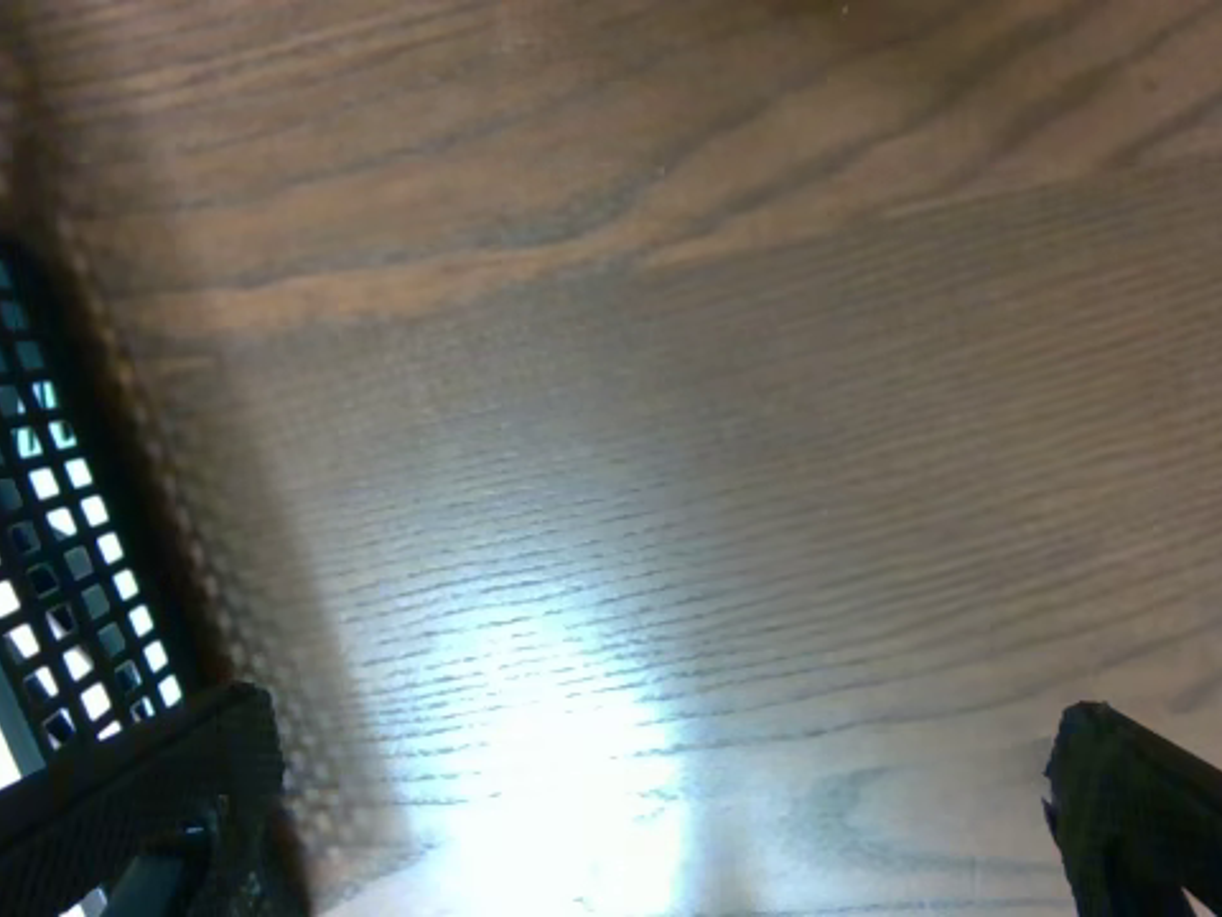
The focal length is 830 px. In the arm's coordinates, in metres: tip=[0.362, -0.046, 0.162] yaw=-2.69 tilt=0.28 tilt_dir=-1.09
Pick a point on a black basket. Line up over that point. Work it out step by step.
Black basket: at (6, 485)
Going straight down, the gripper lands at: (663, 481)
Error right in the image ≈ -0.173 m
Error up in the image ≈ 0.007 m
Image right, in the arm's axes = (cos(yaw), sin(yaw)) = (cos(-2.69), sin(-2.69)) = (-0.900, -0.436)
Image up, in the arm's axes = (-sin(yaw), cos(yaw)) = (0.436, -0.900)
Move = error right · image right + error up · image up = -0.173 · (-0.900, -0.436) + 0.007 · (0.436, -0.900) = (0.159, 0.069) m
Goal = tip + move = (0.362, -0.046) + (0.159, 0.069) = (0.521, 0.023) m
Length of the move = √(0.159² + 0.069²) = 0.173 m
Already lined up (within 0.02 m)? 0.173 ≥ 0.02, so no
